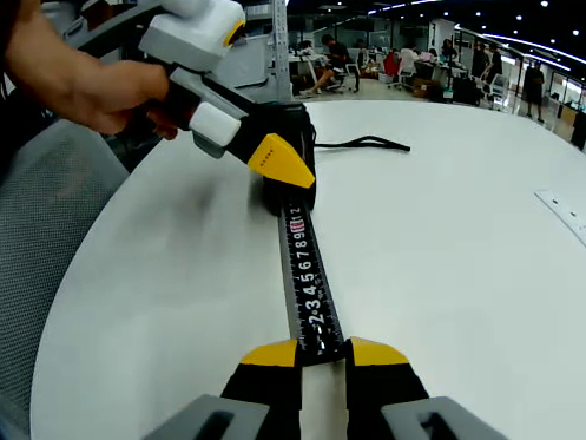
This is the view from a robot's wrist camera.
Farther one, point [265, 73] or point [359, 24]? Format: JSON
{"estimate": "point [359, 24]"}
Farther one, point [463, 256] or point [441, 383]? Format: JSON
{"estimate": "point [463, 256]"}
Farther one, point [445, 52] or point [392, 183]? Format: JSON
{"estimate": "point [445, 52]"}
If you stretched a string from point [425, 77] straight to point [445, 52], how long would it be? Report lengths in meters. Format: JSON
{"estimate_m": 1.09}
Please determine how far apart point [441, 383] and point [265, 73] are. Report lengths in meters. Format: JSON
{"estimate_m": 1.30}
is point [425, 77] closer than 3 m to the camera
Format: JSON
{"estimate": false}
